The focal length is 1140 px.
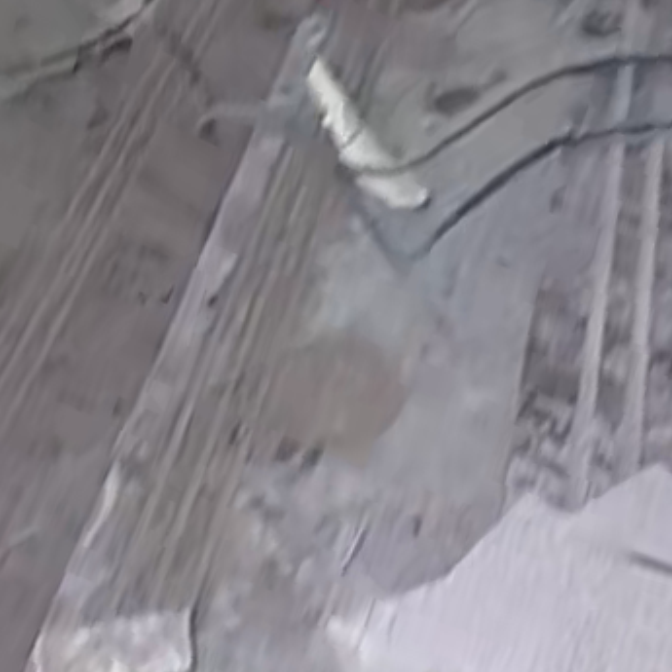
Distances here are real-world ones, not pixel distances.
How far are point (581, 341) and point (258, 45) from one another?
0.971m

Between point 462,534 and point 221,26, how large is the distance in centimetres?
95.4

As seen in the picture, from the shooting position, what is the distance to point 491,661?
59.7cm

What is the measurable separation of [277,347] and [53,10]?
126.2 cm

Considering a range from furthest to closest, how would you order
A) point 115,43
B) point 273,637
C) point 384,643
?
1. point 115,43
2. point 273,637
3. point 384,643

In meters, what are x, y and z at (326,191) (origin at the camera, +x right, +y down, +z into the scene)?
(-0.009, -0.143, 1.155)

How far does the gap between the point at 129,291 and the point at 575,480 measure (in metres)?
0.886

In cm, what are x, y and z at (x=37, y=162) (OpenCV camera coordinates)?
(-40.2, -23.4, 160.7)

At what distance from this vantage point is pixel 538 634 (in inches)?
23.63

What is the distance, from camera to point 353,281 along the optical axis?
1116mm

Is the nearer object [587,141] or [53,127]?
[587,141]

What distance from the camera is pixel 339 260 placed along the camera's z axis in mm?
1130

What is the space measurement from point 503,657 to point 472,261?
55.3 cm

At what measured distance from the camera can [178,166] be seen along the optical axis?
1447 millimetres

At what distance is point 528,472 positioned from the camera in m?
0.691

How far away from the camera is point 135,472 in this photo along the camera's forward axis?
0.969 m

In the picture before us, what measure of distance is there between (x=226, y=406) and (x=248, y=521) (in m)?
0.131

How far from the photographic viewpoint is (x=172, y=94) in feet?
5.322

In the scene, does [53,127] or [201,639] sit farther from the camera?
[53,127]

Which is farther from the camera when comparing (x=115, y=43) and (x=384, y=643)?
(x=115, y=43)

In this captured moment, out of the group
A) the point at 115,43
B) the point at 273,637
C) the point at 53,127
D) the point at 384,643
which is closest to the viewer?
the point at 384,643

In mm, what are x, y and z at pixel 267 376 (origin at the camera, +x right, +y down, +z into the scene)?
(-61, 38, 1042)

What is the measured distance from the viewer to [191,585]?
2.929 feet
